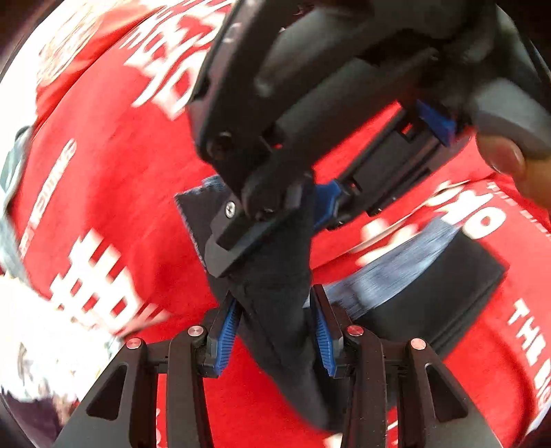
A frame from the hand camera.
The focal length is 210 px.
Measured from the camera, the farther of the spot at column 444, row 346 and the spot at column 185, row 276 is the spot at column 185, row 276.
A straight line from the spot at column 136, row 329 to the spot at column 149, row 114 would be 19.1in long.
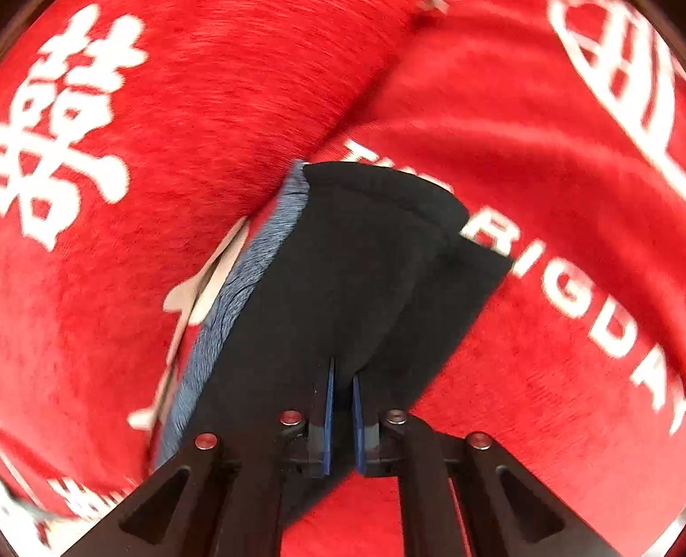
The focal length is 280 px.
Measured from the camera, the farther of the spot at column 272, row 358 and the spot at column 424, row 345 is the spot at column 272, row 358.
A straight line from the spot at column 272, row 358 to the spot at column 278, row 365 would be 0.2in long.
